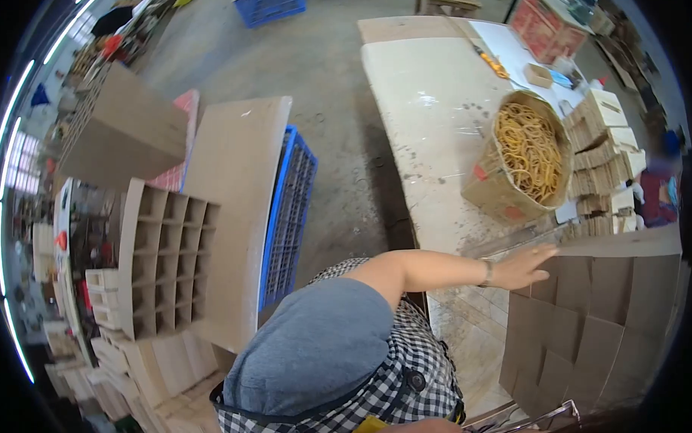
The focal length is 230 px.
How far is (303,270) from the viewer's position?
1354 millimetres

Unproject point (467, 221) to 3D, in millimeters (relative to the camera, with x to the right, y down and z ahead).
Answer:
(335, 16, 576)

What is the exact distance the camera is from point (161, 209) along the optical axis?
586 millimetres

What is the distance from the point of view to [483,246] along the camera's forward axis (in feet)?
1.847

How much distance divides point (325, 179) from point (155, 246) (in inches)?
39.17

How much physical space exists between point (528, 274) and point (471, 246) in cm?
25.2

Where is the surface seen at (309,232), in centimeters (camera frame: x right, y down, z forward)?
(-21.6, 9.2, 134.8)

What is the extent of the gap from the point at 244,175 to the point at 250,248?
32.3cm

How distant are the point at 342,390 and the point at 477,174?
503mm

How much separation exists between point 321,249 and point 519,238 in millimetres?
1028

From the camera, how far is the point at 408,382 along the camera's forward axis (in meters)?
0.171

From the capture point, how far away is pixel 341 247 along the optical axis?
1.306 metres

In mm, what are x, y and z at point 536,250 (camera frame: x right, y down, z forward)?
(358, 67, 324)

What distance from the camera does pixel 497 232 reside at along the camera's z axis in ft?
1.857

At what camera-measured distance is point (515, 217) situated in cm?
48.6

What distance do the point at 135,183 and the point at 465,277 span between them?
91.4 cm

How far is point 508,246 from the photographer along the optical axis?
55.2 centimetres

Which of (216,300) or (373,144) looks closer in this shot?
(216,300)

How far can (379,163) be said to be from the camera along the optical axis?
4.359ft
